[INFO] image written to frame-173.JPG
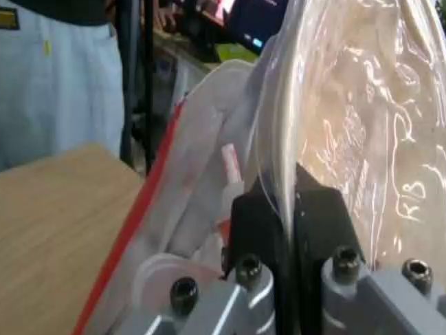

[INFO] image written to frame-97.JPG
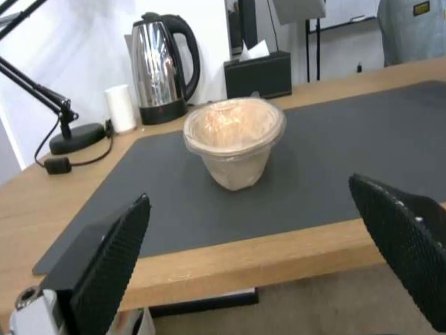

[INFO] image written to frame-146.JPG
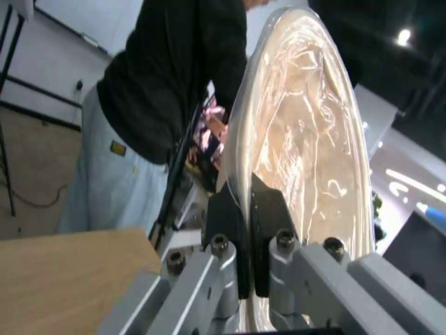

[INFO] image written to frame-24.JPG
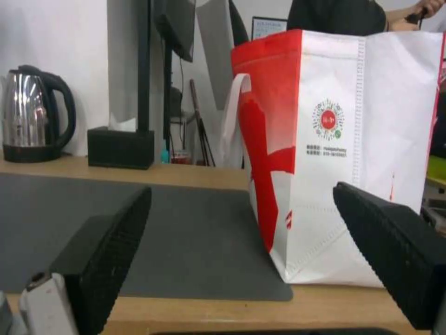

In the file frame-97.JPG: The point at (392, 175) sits 30.3 cm from the camera.
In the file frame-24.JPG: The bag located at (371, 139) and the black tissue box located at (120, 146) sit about 72.6 cm from each other.
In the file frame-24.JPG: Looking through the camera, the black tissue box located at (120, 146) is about 77.9 cm away.
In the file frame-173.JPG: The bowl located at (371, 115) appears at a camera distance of 18.1 cm.
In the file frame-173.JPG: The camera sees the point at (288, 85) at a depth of 12.3 cm.
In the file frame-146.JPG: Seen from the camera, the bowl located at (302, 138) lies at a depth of 19.3 cm.
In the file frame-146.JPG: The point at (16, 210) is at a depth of 151.2 cm.
